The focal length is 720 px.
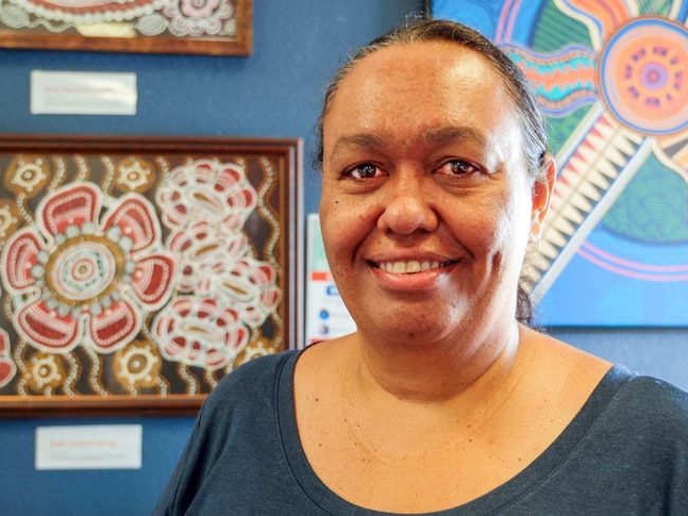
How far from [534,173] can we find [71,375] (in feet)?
2.93

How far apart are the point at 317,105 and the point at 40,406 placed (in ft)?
2.38

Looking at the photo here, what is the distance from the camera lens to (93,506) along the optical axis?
1280 mm

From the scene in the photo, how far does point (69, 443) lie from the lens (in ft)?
4.19

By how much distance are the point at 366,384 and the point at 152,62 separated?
0.80 metres

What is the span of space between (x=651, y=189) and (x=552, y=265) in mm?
240

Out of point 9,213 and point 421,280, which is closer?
point 421,280

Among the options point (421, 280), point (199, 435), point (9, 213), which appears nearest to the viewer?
point (421, 280)

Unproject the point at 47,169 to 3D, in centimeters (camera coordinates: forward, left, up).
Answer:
(127, 52, 16)

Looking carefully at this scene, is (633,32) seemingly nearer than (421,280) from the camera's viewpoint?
No

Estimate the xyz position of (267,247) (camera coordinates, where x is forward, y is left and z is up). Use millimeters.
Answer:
(1304, 138, 19)

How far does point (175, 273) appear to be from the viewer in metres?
1.29

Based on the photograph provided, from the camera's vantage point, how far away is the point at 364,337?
78 cm

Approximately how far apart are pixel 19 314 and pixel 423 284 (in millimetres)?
870

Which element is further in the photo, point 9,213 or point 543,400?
point 9,213

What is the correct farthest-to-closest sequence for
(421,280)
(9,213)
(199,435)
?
(9,213) → (199,435) → (421,280)

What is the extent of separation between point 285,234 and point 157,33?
425mm

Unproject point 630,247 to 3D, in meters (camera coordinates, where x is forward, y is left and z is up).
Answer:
(1.39, -0.55, 0.02)

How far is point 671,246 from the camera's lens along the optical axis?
1.39 meters

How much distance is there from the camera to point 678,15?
1397mm

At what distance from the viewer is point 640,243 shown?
4.56 feet

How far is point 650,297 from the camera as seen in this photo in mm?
1395

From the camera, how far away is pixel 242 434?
0.82 metres
